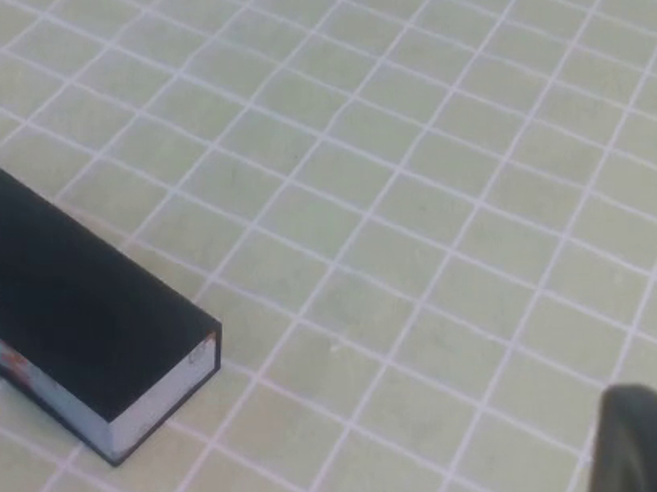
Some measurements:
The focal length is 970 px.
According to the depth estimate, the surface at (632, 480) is 94 mm from the camera.
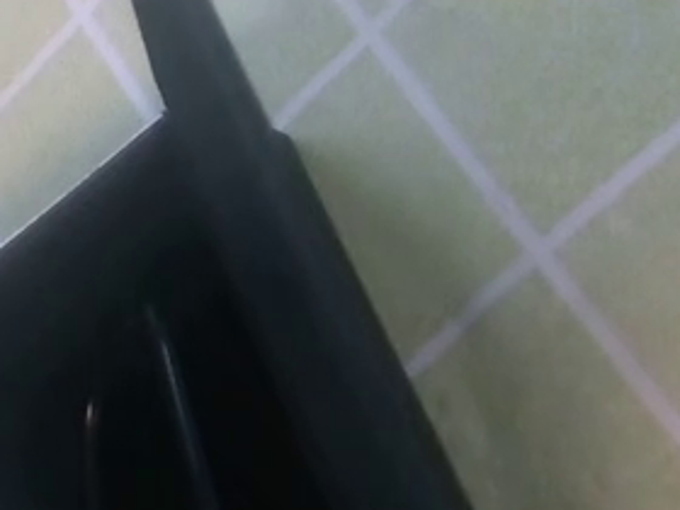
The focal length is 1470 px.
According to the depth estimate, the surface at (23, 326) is 213 mm from the camera.
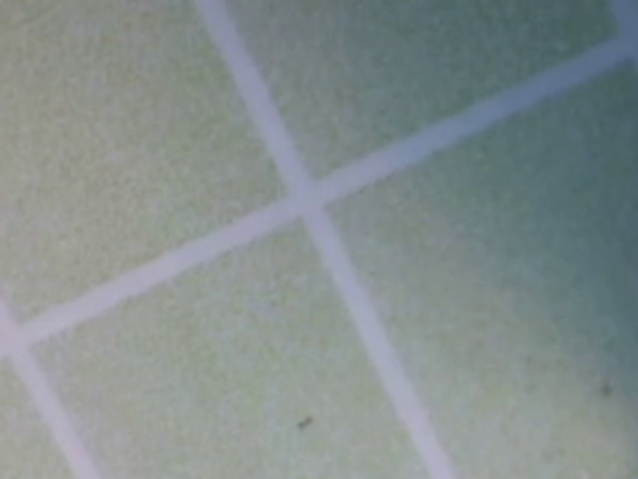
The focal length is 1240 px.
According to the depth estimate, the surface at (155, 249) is 144 mm from the camera.
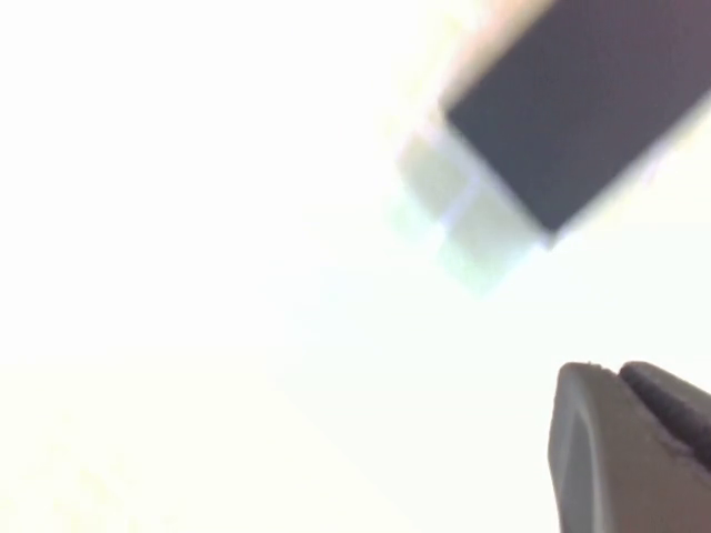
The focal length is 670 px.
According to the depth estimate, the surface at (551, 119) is 258 mm from the camera.
